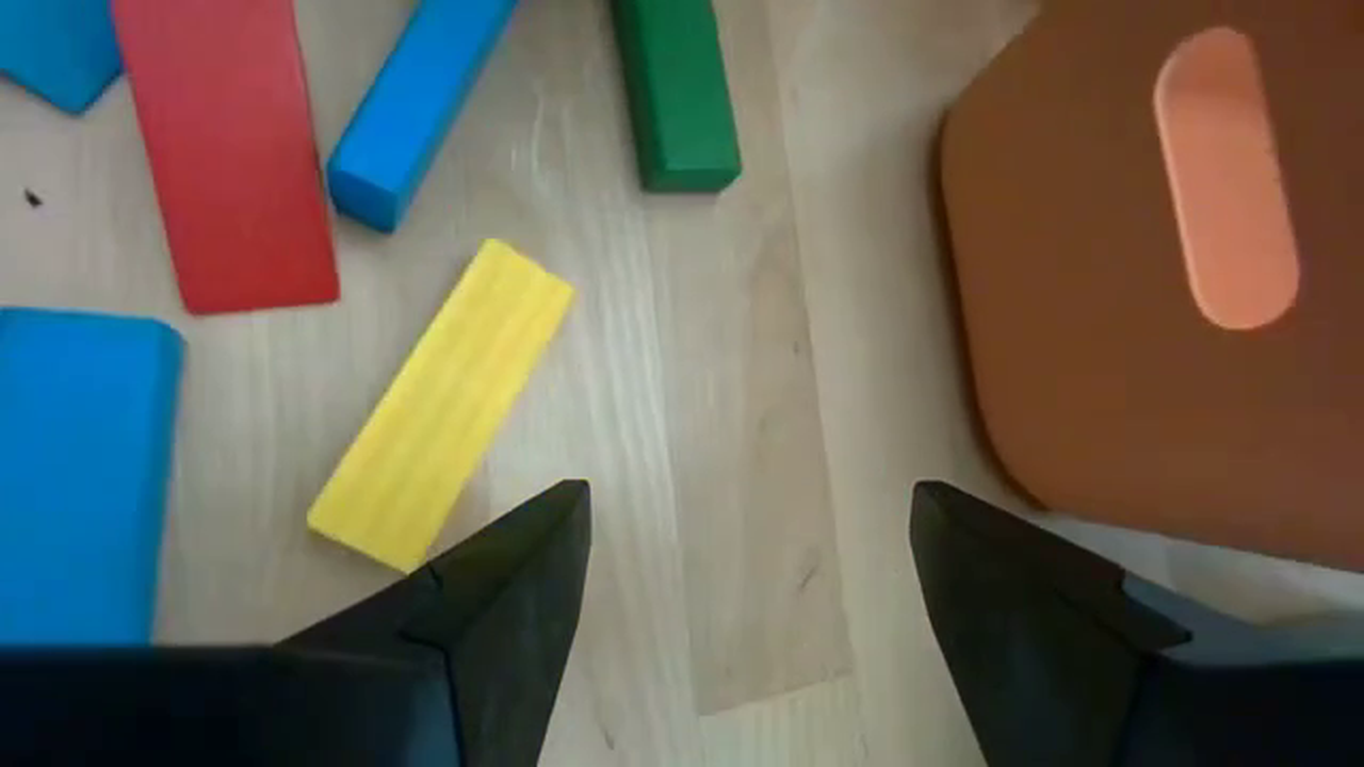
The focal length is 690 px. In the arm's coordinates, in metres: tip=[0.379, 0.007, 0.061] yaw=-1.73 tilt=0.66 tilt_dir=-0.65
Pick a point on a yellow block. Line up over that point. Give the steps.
Yellow block: pixel (380, 510)
Going straight down, the gripper lands at: (635, 512)
Error right in the image ≈ -0.058 m
Error up in the image ≈ 0.000 m
Image right, in the arm's axes = (cos(yaw), sin(yaw)) = (cos(-1.73), sin(-1.73)) = (-0.159, -0.987)
Image up, in the arm's axes = (-sin(yaw), cos(yaw)) = (0.987, -0.159)
Move = error right × image right + error up × image up = -0.058 × (-0.159, -0.987) + 0.000 × (0.987, -0.159) = (0.009, 0.057) m
Target = tip + move = (0.379, 0.007) + (0.009, 0.057) = (0.388, 0.064) m
Length of the move = √(0.009² + 0.057²) = 0.058 m
Lined up before the move (within 0.02 m)? 0.058 ≥ 0.02, so no
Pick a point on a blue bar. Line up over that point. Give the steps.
Blue bar: pixel (410, 107)
Going straight down, the gripper lands at: (635, 512)
Error right in the image ≈ -0.059 m
Error up in the image ≈ 0.081 m
Image right, in the arm's axes = (cos(yaw), sin(yaw)) = (cos(-1.73), sin(-1.73)) = (-0.159, -0.987)
Image up, in the arm's axes = (-sin(yaw), cos(yaw)) = (0.987, -0.159)
Move = error right × image right + error up × image up = -0.059 × (-0.159, -0.987) + 0.081 × (0.987, -0.159) = (0.089, 0.045) m
Target = tip + move = (0.379, 0.007) + (0.089, 0.045) = (0.468, 0.052) m
Length of the move = √(0.089² + 0.045²) = 0.100 m
Lined up before the move (within 0.02 m)? 0.100 ≥ 0.02, so no
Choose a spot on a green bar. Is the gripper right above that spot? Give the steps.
Green bar: pixel (670, 105)
Going straight down, the gripper lands at: (635, 512)
Error right in the image ≈ 0.003 m
Error up in the image ≈ 0.103 m
Image right, in the arm's axes = (cos(yaw), sin(yaw)) = (cos(-1.73), sin(-1.73)) = (-0.159, -0.987)
Image up, in the arm's axes = (-sin(yaw), cos(yaw)) = (0.987, -0.159)
Move = error right × image right + error up × image up = 0.003 × (-0.159, -0.987) + 0.103 × (0.987, -0.159) = (0.101, -0.019) m
Target = tip + move = (0.379, 0.007) + (0.101, -0.019) = (0.480, -0.012) m
Length of the move = √(0.101² + (-0.019)²) = 0.103 m
Lined up (within 0.02 m)? 0.103 ≥ 0.02, so no
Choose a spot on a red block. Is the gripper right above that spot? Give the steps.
Red block: pixel (209, 50)
Going straight down, the gripper lands at: (635, 512)
Error right in the image ≈ -0.095 m
Error up in the image ≈ 0.085 m
Image right, in the arm's axes = (cos(yaw), sin(yaw)) = (cos(-1.73), sin(-1.73)) = (-0.159, -0.987)
Image up, in the arm's axes = (-sin(yaw), cos(yaw)) = (0.987, -0.159)
Move = error right × image right + error up × image up = -0.095 × (-0.159, -0.987) + 0.085 × (0.987, -0.159) = (0.099, 0.080) m
Target = tip + move = (0.379, 0.007) + (0.099, 0.080) = (0.478, 0.087) m
Length of the move = √(0.099² + 0.080²) = 0.127 m
Lined up (within 0.02 m)? 0.127 ≥ 0.02, so no
